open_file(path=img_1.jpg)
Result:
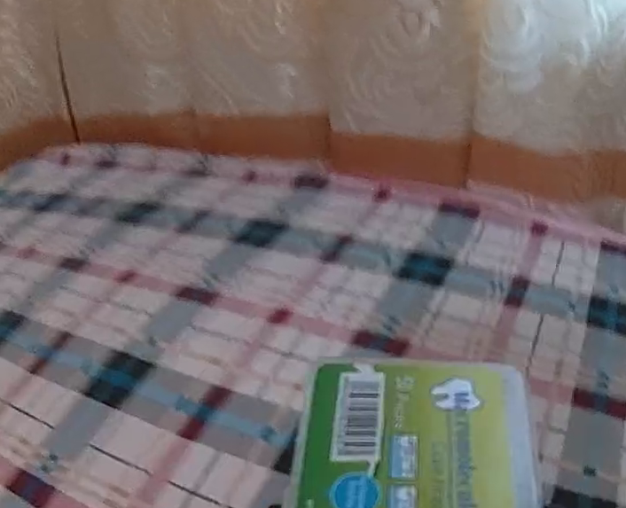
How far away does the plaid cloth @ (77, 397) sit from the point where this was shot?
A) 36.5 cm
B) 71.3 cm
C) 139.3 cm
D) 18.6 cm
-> D
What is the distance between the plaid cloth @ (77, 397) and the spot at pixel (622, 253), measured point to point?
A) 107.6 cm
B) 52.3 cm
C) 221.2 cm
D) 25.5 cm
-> D
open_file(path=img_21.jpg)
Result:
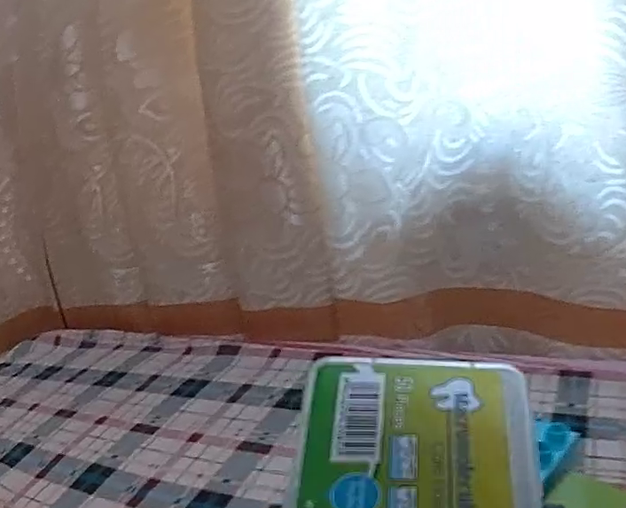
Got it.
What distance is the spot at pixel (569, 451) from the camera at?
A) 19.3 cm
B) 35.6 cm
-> A
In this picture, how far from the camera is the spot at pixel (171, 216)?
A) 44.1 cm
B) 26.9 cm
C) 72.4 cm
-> A
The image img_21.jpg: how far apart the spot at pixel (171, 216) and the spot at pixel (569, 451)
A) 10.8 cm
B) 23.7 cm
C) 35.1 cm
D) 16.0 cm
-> C
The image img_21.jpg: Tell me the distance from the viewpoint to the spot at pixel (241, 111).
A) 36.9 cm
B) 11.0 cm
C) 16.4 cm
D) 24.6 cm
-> A
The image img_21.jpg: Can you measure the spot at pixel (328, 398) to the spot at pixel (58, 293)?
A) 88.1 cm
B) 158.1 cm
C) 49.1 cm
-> C
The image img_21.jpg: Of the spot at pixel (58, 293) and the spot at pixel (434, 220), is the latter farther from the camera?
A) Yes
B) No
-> B
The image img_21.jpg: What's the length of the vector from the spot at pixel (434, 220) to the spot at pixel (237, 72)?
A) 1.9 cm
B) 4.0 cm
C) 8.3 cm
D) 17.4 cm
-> D
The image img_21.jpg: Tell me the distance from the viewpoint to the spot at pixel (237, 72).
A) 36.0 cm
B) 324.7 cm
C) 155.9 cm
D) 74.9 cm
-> A
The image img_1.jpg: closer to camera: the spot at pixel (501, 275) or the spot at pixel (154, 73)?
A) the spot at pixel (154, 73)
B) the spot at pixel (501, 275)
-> B
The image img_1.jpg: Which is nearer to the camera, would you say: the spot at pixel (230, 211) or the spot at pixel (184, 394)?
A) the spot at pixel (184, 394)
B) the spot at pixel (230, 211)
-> A
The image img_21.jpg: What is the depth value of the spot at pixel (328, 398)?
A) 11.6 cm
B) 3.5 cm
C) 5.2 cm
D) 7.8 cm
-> A
